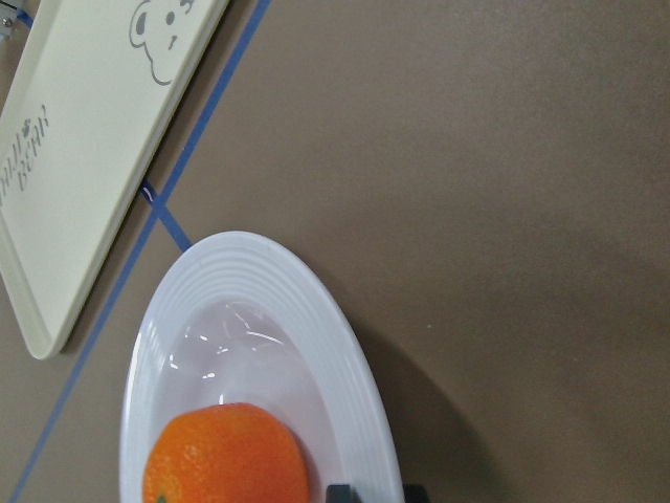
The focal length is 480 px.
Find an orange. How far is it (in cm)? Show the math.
Pixel: (228, 453)
Opposite edges: (151, 453), (299, 453)
Apparent span = 299 − 151 = 148 px
True span ≈ 5.9 cm
Depth = focal length × true span ÷ apparent span = 480 × 5.9 ÷ 148 = 19.1 cm
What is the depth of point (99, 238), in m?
0.35
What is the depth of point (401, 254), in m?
0.21
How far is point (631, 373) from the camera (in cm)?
15.6
